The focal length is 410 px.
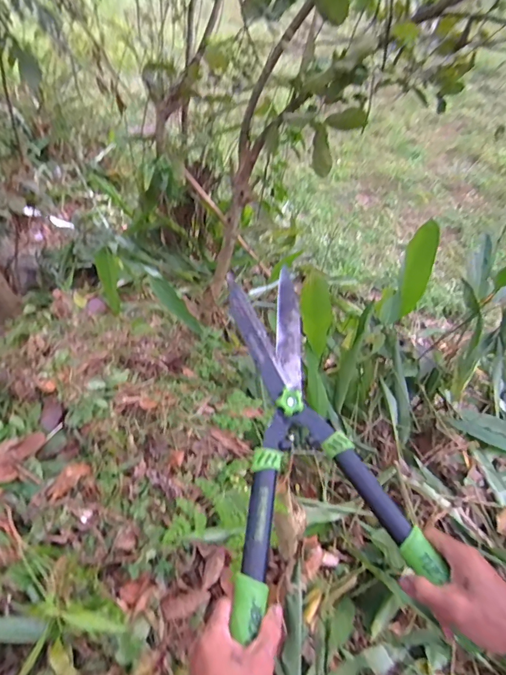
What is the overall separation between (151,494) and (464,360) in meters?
1.459

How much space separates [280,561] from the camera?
121.5 centimetres

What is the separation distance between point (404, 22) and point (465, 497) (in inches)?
87.23

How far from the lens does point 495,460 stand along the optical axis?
1698 millimetres

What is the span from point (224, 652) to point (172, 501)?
3.442ft

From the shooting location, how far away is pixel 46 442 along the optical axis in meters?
1.367

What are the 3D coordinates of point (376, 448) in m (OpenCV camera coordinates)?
(0.533, 0.476, 1.782)

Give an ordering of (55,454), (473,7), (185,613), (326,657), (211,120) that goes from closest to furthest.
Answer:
(326,657) → (185,613) → (55,454) → (473,7) → (211,120)

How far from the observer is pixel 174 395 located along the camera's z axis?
1.728 metres

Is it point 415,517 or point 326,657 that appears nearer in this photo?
point 326,657

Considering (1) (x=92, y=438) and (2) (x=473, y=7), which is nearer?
(1) (x=92, y=438)

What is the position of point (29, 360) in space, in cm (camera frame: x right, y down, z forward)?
(-88.3, 8.9, 163.6)

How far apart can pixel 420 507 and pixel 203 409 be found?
2.903 ft

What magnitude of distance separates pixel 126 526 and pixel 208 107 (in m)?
2.304

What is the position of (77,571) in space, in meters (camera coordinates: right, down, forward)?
(-0.526, 0.699, 1.239)

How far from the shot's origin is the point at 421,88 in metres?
2.273

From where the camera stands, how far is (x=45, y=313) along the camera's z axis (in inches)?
90.10

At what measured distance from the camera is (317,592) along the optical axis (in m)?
1.195

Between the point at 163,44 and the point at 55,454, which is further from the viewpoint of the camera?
the point at 163,44

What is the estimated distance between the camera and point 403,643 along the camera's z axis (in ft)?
3.876

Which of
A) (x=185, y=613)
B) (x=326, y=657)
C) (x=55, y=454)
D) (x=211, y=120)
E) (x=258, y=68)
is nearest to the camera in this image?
(x=326, y=657)

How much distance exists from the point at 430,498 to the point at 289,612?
0.656 metres

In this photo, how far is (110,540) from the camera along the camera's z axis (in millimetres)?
1299
